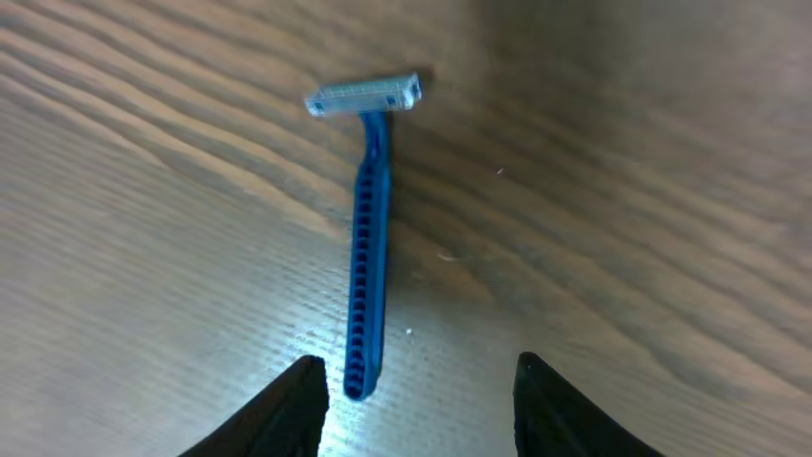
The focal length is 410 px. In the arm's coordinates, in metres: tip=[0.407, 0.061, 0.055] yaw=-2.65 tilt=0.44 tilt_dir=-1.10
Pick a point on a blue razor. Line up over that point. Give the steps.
Blue razor: at (366, 255)
Spot straight below the gripper: (404, 314)
Offset right in the picture ≈ -0.015 m
Offset up in the picture ≈ 0.023 m
Picture right, in the arm's axes = (cos(yaw), sin(yaw)) = (cos(-2.65), sin(-2.65)) = (-0.882, -0.472)
Picture up, in the arm's axes = (-sin(yaw), cos(yaw)) = (0.472, -0.882)
Move = offset right * picture right + offset up * picture up = -0.015 * (-0.882, -0.472) + 0.023 * (0.472, -0.882) = (0.024, -0.013) m
New position = tip + move = (0.407, 0.061) + (0.024, -0.013) = (0.431, 0.048) m
Distance to move = sqrt(0.024^2 + (-0.013)^2) = 0.027 m
Already lined up (within 0.02 m)? 0.027 >= 0.02, so no
